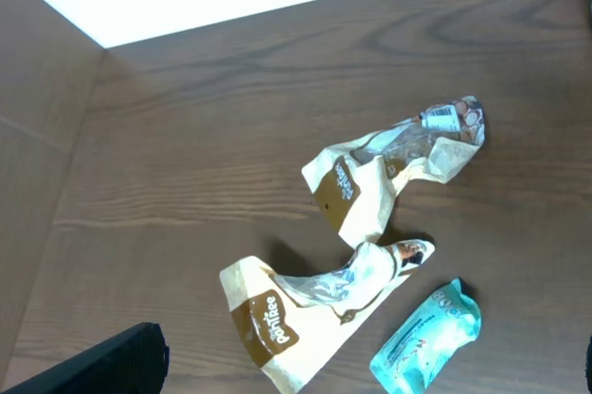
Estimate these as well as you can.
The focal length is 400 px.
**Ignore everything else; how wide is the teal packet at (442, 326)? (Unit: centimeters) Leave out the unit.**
5.2

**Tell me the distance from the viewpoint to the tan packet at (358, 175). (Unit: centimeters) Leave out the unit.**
41.7

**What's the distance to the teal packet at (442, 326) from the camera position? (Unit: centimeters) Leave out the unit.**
35.1

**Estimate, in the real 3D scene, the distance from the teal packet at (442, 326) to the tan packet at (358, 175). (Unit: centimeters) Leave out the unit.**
17.2

